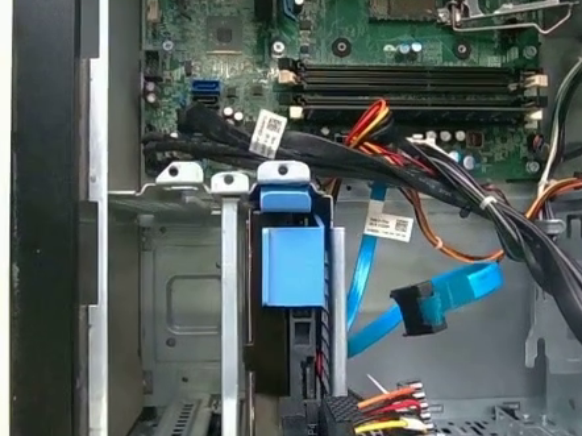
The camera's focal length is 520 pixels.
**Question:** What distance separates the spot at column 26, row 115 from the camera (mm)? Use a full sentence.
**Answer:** Relative to the camera, the spot at column 26, row 115 sits at a depth of 152mm.

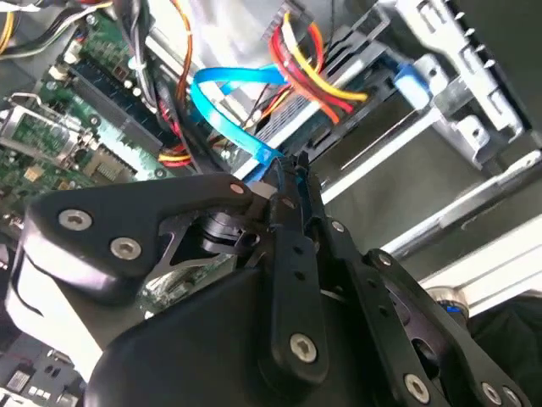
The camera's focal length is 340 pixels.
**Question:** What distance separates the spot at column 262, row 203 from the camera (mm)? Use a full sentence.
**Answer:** Relative to the camera, the spot at column 262, row 203 sits at a depth of 118mm.

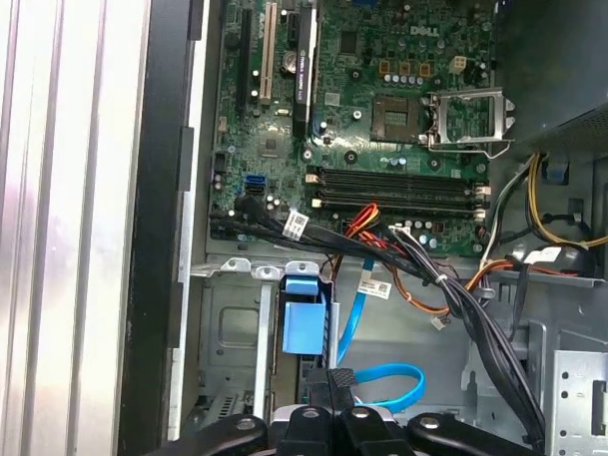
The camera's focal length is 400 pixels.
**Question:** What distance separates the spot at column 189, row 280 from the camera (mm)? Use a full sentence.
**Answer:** Relative to the camera, the spot at column 189, row 280 sits at a depth of 192mm.

